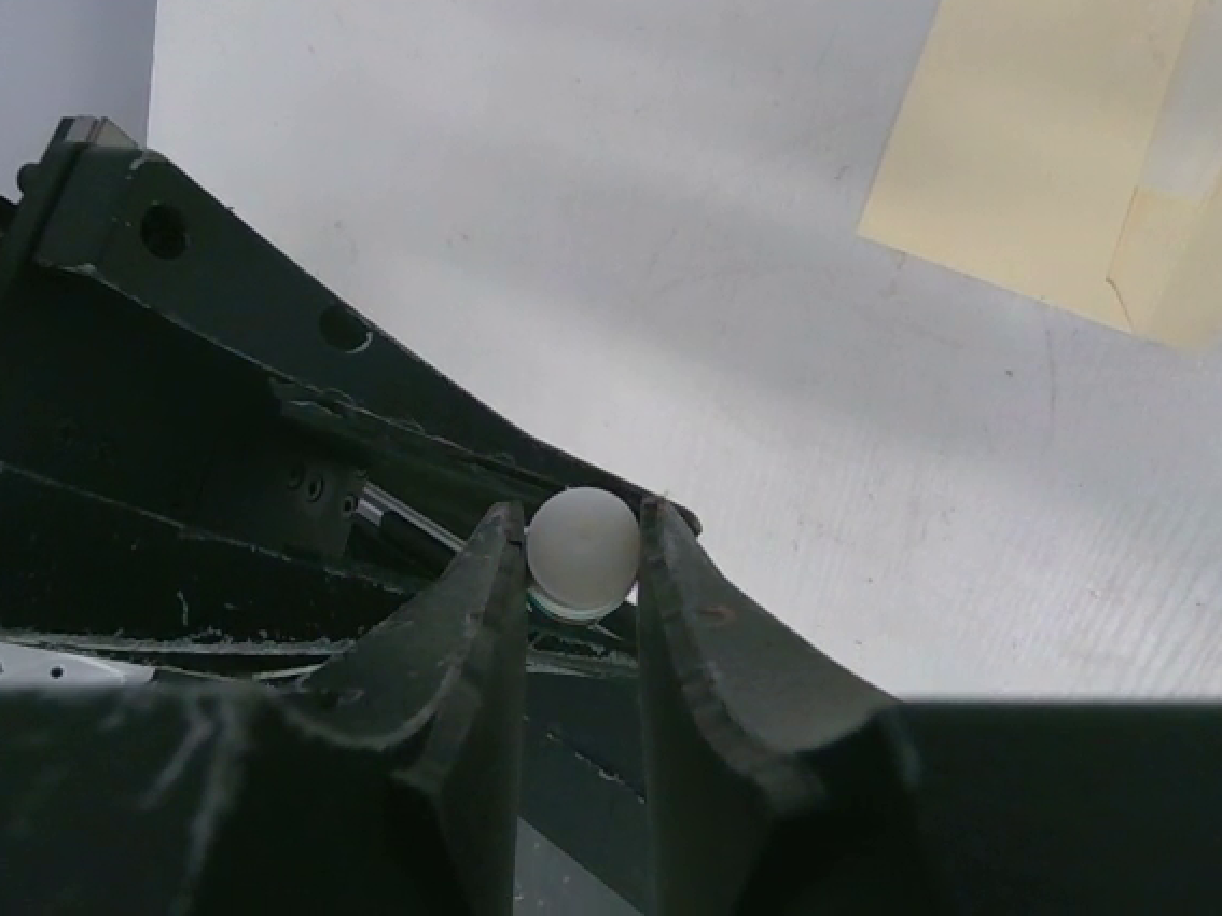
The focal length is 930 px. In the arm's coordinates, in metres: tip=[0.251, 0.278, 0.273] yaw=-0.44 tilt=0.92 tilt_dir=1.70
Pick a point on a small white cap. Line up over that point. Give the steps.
Small white cap: pixel (582, 544)
Going straight down, the gripper lands at: (981, 372)
Offset right in the image ≈ 0.007 m, after correcting for the viewing angle (in raw pixels, the point is left of the landing spot)
Offset up in the image ≈ -0.001 m
Image right, in the arm's axes = (cos(yaw), sin(yaw)) = (cos(-0.44), sin(-0.44)) = (0.905, -0.426)
Image up, in the arm's axes = (-sin(yaw), cos(yaw)) = (0.426, 0.905)
Move = offset right · image right + offset up · image up = 0.007 · (0.905, -0.426) + (-0.001) · (0.426, 0.905) = (0.006, -0.004) m
Target = tip + move = (0.251, 0.278) + (0.006, -0.004) = (0.257, 0.274) m
Length of the move = √(0.006² + (-0.004)²) = 0.007 m
Lined up before moving (within 0.02 m)? 0.007 < 0.02, so yes
